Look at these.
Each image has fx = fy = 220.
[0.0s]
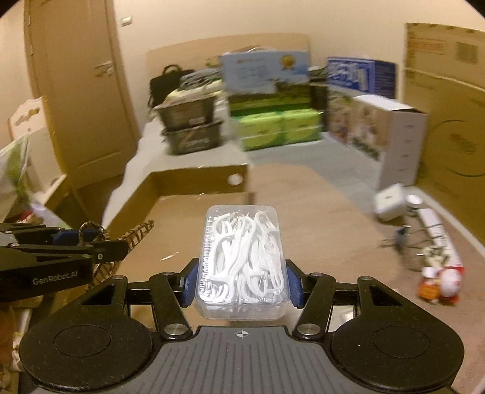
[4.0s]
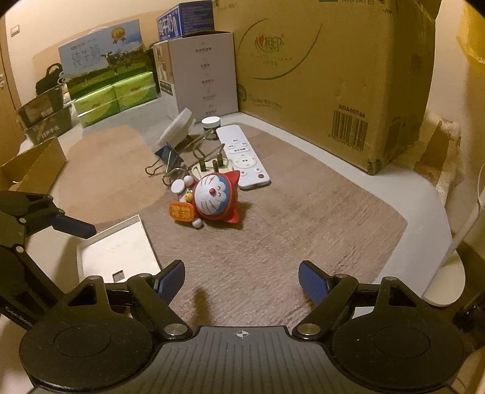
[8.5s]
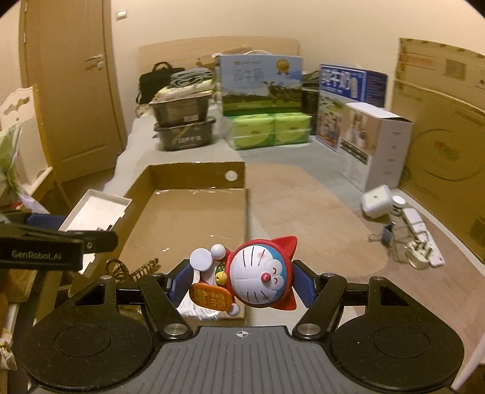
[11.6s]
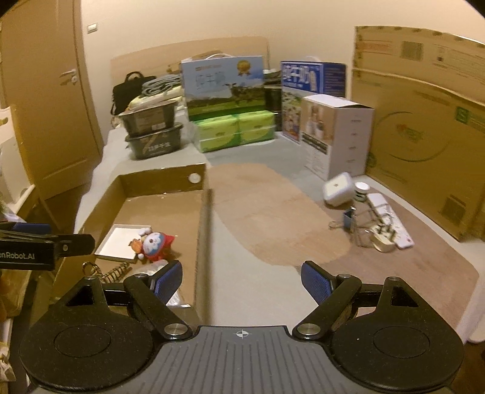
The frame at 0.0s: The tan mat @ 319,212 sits 39.7 cm from the camera.
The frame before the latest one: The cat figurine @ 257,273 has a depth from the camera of 11.6 cm.
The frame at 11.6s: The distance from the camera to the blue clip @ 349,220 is 35.6 cm.
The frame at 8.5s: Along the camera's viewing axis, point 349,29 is 101.8 cm out.
